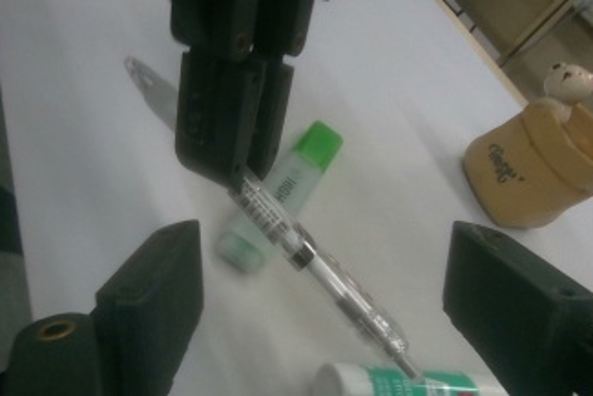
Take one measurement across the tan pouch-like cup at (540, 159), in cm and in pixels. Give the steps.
Actual size ≈ 7.3 cm
Edges: (516, 117), (568, 207)
Apparent size = √((568 − 516)² + (207 − 117)²) = 104 px
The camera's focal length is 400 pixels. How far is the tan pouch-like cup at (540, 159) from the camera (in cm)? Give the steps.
Depth = focal length × actual size / apparent size = 400 × 7.3 / 104 = 28.1 cm
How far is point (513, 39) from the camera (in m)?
1.562
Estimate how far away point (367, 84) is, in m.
0.331
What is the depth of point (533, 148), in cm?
27.0
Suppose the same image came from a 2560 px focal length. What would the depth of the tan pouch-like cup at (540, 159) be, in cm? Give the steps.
Depth = focal length × actual size / apparent size = 2560 × 7.3 / 104 = 179.7 cm
